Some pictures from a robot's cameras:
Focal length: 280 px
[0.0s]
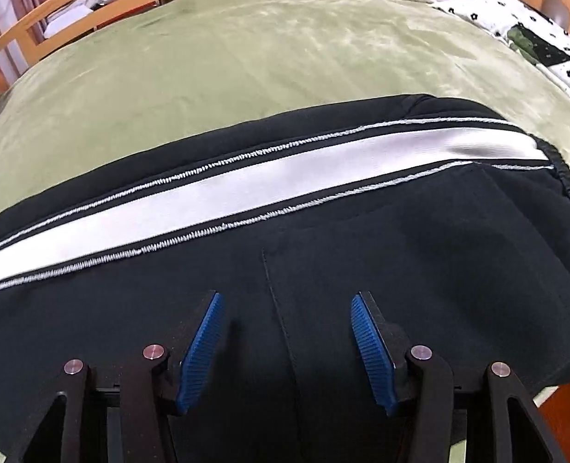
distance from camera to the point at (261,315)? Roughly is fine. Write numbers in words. Fifteen centimetres
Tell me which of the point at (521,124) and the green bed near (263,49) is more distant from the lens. The green bed near (263,49)
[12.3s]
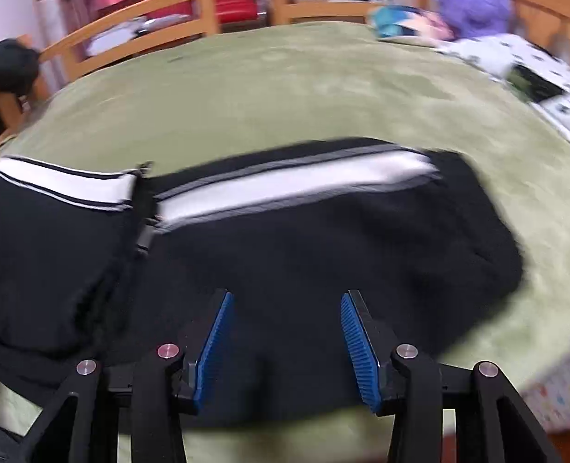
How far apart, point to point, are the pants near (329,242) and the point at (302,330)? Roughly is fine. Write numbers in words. Seven centimetres
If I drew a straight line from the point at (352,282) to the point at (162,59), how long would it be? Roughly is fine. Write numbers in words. One hundred centimetres
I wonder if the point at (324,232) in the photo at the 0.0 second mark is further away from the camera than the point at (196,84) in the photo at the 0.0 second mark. No
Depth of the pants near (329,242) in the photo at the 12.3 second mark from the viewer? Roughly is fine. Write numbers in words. Twenty-two centimetres
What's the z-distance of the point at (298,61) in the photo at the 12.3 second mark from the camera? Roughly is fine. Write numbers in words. Sixty-one centimetres
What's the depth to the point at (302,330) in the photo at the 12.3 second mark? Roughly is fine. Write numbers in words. Eighteen centimetres
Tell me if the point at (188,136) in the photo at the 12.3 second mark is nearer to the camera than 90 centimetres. Yes
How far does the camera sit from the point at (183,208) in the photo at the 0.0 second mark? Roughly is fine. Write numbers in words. Nineteen centimetres
